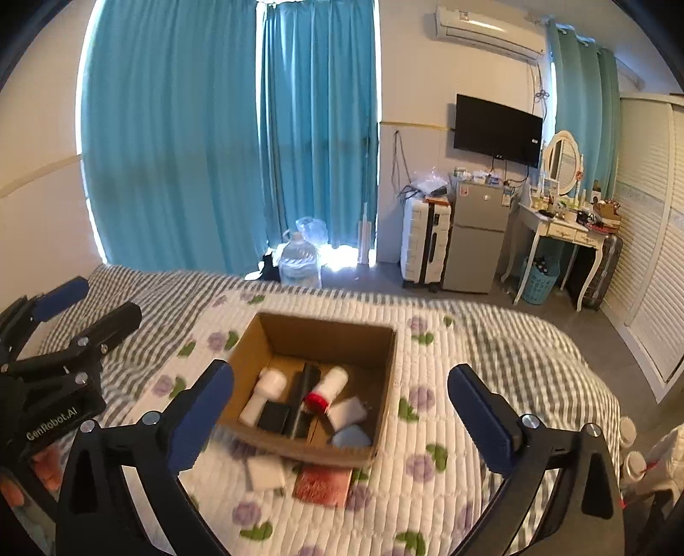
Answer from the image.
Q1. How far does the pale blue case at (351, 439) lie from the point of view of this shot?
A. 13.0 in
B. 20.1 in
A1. A.

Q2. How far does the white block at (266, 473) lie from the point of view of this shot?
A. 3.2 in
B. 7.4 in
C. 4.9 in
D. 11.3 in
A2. D.

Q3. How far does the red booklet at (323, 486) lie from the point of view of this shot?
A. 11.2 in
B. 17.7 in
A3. A.

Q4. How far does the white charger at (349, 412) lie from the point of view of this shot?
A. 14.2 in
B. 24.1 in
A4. A.

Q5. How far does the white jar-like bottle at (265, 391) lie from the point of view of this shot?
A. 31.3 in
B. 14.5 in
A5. B.

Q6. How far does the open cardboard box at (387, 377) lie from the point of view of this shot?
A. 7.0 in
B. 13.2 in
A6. B.

